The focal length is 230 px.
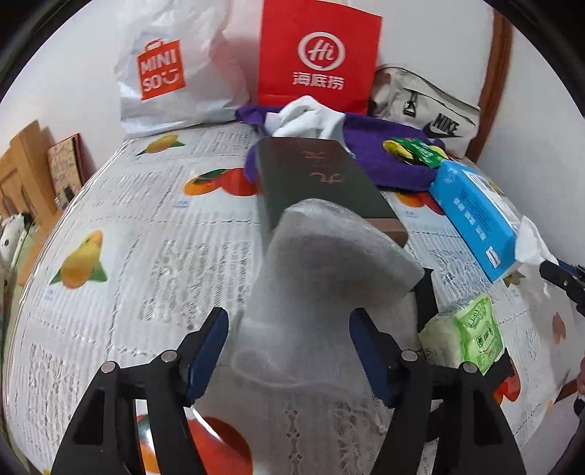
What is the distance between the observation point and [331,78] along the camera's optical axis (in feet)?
1.081

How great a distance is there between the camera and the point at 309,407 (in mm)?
103

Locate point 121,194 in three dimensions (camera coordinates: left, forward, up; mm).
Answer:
(199, 207, 71)

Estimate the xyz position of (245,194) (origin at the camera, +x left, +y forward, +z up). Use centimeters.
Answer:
(4.3, 21.4, 5.8)

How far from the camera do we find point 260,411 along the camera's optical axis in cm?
9.9

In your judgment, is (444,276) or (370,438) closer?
(370,438)

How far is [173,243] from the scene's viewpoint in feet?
0.552

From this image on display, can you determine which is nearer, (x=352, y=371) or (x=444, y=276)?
(x=352, y=371)

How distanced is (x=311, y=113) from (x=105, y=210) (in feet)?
0.858

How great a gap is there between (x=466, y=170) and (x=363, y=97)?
27.0 cm

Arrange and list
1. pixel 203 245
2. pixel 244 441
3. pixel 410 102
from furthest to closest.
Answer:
1. pixel 410 102
2. pixel 203 245
3. pixel 244 441

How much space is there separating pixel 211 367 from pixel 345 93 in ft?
1.574

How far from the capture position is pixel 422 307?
0.152 m

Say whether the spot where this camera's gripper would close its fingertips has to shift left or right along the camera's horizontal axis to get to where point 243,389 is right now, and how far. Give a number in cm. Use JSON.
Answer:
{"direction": "left", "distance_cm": 2.5}

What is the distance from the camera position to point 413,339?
134mm

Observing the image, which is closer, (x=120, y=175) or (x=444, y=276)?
(x=444, y=276)

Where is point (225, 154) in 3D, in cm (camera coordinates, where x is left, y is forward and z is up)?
(8.4, 27.0, 13.2)

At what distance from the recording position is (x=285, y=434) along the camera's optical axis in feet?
0.299

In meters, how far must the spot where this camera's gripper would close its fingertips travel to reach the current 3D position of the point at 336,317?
0.029

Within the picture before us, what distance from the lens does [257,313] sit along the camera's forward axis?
0.456 feet

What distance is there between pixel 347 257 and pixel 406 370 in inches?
2.28

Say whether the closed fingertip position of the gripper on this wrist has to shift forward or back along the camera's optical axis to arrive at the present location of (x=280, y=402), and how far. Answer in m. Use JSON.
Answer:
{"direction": "back", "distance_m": 0.027}

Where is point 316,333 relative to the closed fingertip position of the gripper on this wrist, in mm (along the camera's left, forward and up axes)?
(-18, 4, -15)

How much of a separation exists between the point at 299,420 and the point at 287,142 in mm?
195

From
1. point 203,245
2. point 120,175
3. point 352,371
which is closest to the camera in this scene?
point 352,371

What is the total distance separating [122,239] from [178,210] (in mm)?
63

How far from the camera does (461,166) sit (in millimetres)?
217
